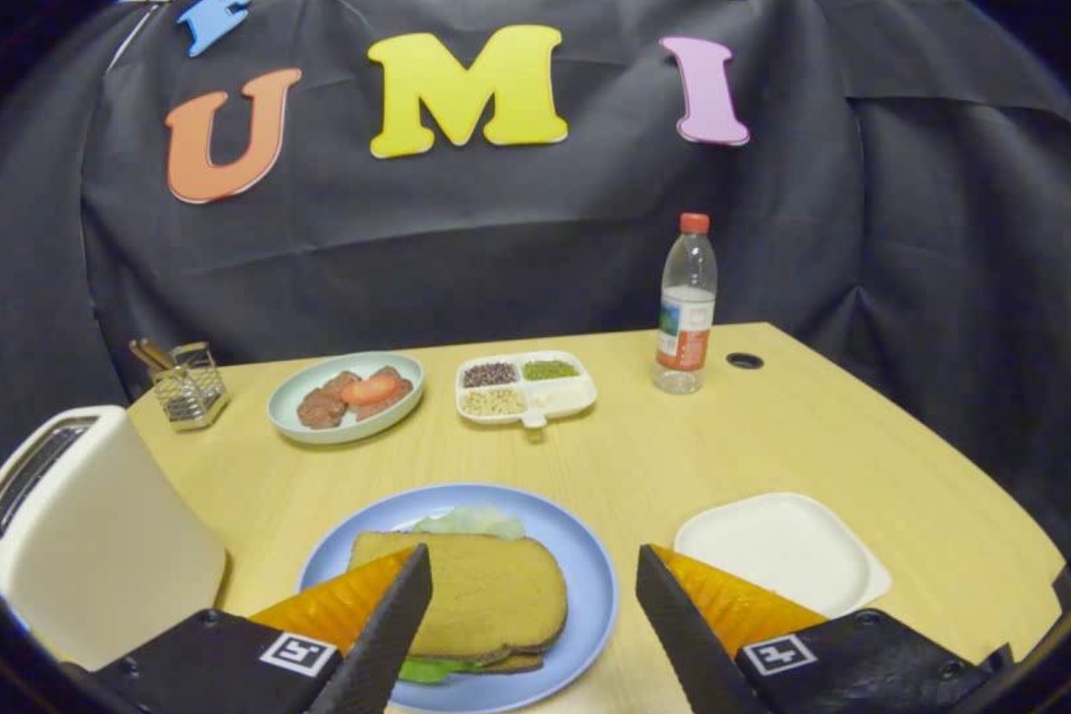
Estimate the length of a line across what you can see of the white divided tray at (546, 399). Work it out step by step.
True size ≈ 16.4 cm
Edge pixels: (456, 398), (594, 384)
Apparent size = sqrt((594 - 456)^2 + (398 - 384)^2) = 139 px
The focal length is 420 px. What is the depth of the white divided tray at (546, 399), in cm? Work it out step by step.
Depth = focal length * true size / apparent size = 420 * 16.4 / 139 = 49.6 cm
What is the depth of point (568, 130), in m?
0.656
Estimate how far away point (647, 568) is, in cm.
12.7
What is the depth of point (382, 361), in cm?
55.9
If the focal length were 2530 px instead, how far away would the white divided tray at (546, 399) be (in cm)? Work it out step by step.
Depth = focal length * true size / apparent size = 2530 * 16.4 / 139 = 298.5 cm
